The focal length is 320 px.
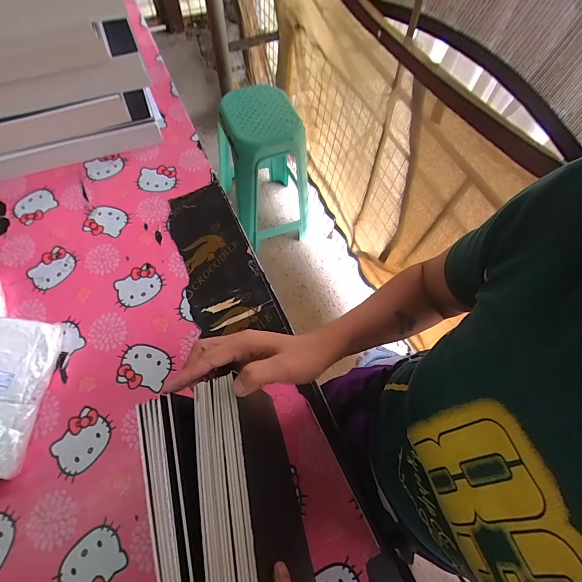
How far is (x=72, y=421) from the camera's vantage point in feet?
1.628

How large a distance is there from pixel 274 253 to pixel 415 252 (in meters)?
0.787

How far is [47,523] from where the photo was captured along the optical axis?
1.454 ft

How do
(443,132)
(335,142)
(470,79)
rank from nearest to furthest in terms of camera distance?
(443,132) < (470,79) < (335,142)

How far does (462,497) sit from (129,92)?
875 mm

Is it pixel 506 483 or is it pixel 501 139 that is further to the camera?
pixel 501 139

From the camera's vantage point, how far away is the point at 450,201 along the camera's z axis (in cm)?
92.3

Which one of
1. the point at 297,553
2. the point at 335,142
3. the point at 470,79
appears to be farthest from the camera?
the point at 335,142

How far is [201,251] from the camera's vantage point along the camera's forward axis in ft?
2.072

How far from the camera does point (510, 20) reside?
2.361 ft

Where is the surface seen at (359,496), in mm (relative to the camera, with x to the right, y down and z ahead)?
(98, 296, 466)

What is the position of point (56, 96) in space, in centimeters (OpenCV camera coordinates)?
(-46.2, -38.3, 63.7)

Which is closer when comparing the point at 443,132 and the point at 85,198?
the point at 85,198

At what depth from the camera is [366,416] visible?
1.539ft

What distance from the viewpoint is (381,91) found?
106.2cm

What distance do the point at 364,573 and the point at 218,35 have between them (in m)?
1.584

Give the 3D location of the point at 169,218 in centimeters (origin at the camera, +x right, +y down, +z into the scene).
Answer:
(-24.8, -14.7, 66.0)

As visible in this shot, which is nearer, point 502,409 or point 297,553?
point 502,409

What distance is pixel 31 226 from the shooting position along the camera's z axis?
0.647 metres

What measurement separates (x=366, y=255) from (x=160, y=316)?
1062 millimetres

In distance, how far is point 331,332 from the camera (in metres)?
0.336

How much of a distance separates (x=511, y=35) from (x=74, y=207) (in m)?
1.022

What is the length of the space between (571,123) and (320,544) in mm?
871
